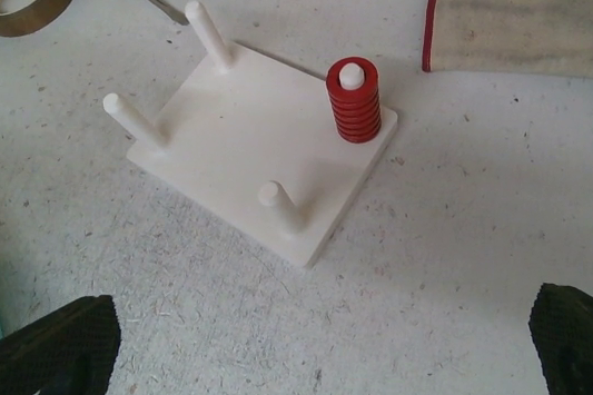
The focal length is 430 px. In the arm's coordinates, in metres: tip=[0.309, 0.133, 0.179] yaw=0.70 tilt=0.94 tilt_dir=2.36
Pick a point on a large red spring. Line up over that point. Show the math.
Large red spring: pixel (352, 80)
Spot straight below the gripper: (358, 354)
Offset right in the picture ≈ 0.005 m
Offset up in the picture ≈ 0.135 m
Picture right, in the arm's axes = (cos(yaw), sin(yaw)) = (cos(0.70), sin(0.70)) = (0.765, 0.644)
Picture up, in the arm's axes = (-sin(yaw), cos(yaw)) = (-0.644, 0.765)
Move = offset right × picture right + offset up × picture up = 0.005 × (0.765, 0.644) + 0.135 × (-0.644, 0.765) = (-0.083, 0.106) m
Goal = tip + move = (0.309, 0.133) + (-0.083, 0.106) = (0.226, 0.239) m
Distance to move = √((-0.083)² + 0.106²) = 0.135 m
Already lined up (within 0.02 m)? 0.135 ≥ 0.02, so no
